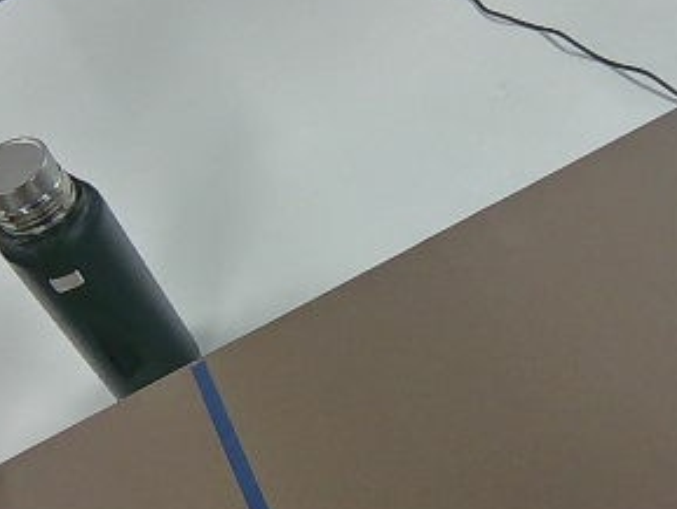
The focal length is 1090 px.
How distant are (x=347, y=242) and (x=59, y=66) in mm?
428

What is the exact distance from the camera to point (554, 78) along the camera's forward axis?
92.7cm

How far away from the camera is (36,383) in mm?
859

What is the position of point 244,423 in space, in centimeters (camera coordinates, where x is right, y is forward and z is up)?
(-5.5, 65.7, -10.0)

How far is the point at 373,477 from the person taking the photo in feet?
2.001

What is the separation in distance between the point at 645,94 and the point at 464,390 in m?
0.378

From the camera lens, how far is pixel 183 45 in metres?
1.098

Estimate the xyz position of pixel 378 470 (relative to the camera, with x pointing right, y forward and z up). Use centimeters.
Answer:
(2.3, 61.3, -12.1)

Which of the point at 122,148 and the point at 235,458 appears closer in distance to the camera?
the point at 235,458

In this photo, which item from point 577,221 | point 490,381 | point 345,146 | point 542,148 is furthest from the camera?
point 345,146

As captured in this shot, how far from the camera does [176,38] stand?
1.106 m

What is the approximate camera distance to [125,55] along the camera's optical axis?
111.2cm

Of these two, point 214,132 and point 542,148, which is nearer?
point 542,148

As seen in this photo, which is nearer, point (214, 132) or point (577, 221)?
point (577, 221)

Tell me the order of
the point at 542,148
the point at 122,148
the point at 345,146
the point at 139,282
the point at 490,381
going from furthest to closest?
the point at 122,148, the point at 345,146, the point at 542,148, the point at 139,282, the point at 490,381

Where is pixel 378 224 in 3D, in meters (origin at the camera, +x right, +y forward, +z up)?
(0.032, 0.872, 0.024)

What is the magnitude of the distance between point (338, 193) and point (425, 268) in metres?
0.228

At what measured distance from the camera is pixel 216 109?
1020 millimetres

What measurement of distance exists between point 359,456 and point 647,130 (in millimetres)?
294

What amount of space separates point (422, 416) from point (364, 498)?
0.058 metres

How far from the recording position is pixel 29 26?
1.190m

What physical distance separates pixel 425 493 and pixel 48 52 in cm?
73.5

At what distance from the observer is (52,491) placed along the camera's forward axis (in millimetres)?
663
